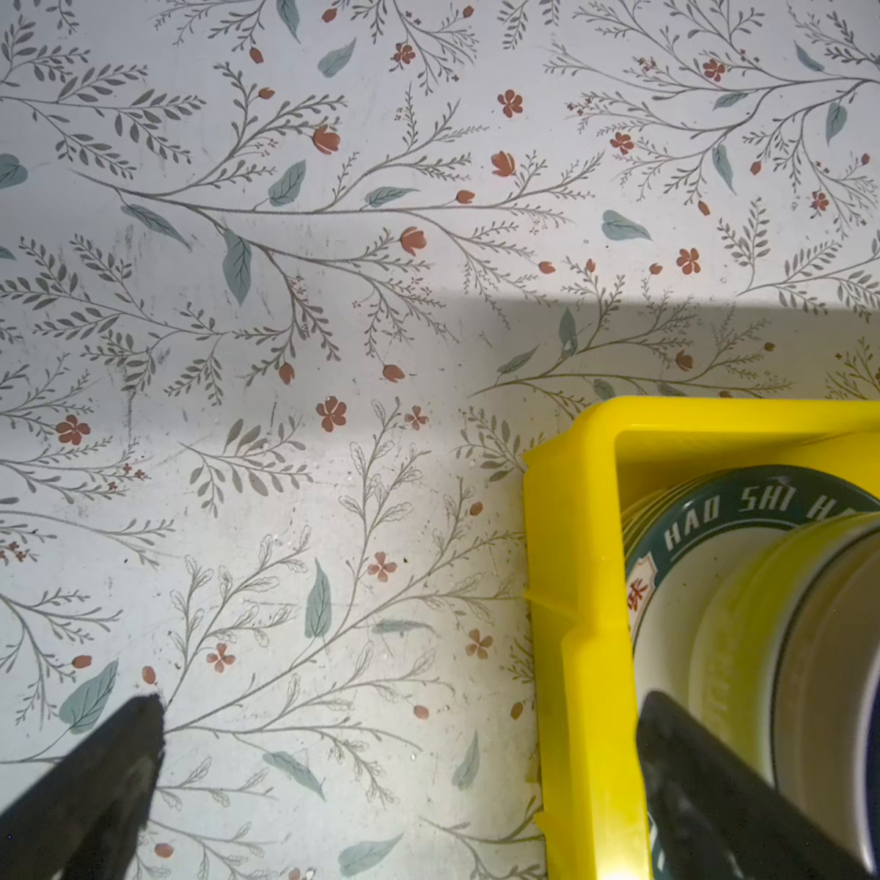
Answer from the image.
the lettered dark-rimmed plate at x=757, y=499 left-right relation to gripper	right
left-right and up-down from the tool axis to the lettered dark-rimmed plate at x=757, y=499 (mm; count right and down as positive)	[178, 44]
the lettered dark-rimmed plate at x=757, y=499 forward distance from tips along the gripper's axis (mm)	139
